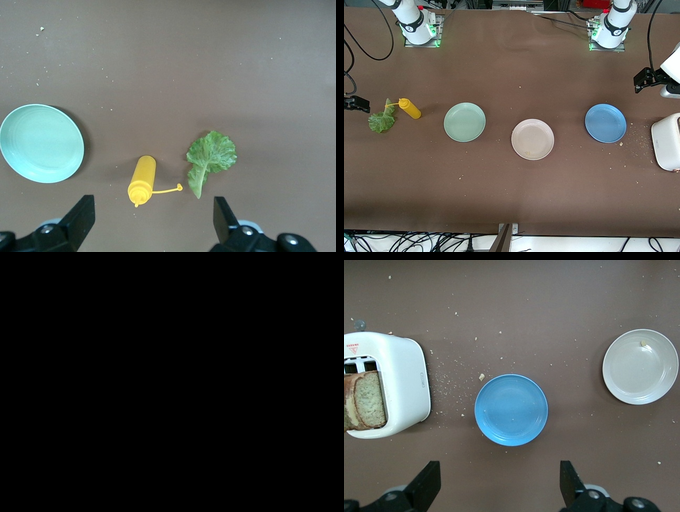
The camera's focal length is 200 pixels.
What's the left-right and up-down distance between where the gripper is pointing and the slices at x=365, y=398? Answer in mm. Tell me briefly.

I'd say 263 mm to the left and 25 mm up.

How far must I push the gripper forward so the fingertips line up with the slices at x=365, y=398? Answer in mm. Tell me briefly.

Around 208 mm to go.

